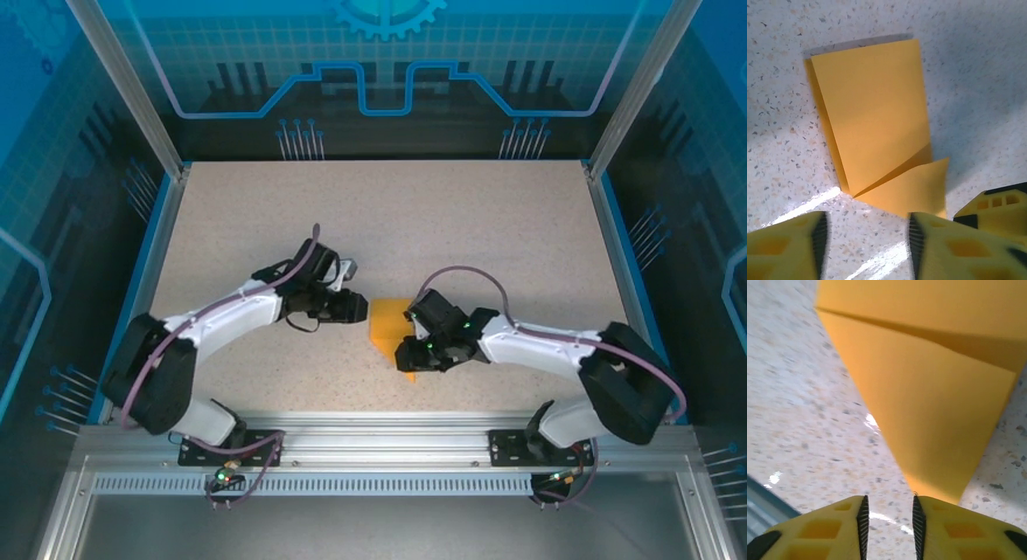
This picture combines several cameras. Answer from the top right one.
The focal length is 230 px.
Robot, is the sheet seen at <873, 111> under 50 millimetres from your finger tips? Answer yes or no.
no
